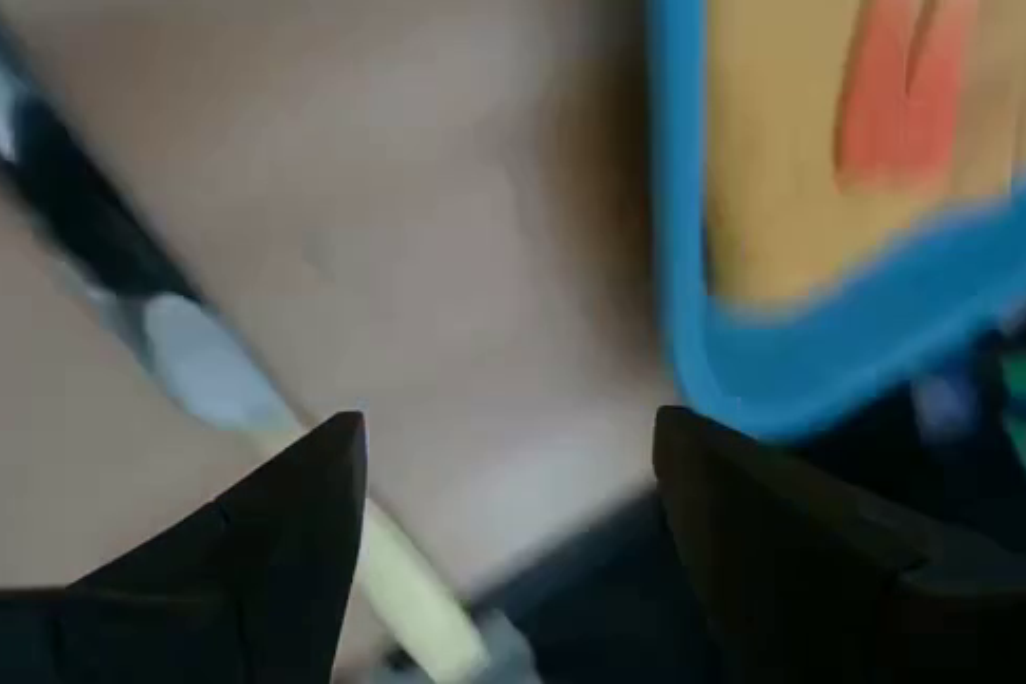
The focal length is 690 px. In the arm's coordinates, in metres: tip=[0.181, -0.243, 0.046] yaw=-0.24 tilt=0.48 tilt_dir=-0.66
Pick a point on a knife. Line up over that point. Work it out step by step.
Knife: pixel (186, 355)
Where the gripper would land: (360, 256)
Offset right in the image ≈ -0.044 m
Offset up in the image ≈ -0.015 m
Image right, in the arm's axes = (cos(yaw), sin(yaw)) = (cos(-0.24), sin(-0.24)) = (0.971, -0.238)
Image up, in the arm's axes = (-sin(yaw), cos(yaw)) = (0.238, 0.971)
Move = offset right · image right + offset up · image up = -0.044 · (0.971, -0.238) + (-0.015) · (0.238, 0.971) = (-0.046, -0.004) m
Goal = tip + move = (0.181, -0.243) + (-0.046, -0.004) = (0.135, -0.247) m
Distance to move = √((-0.046)² + (-0.004)²) = 0.046 m
Lined up already (within 0.02 m)? 0.046 ≥ 0.02, so no
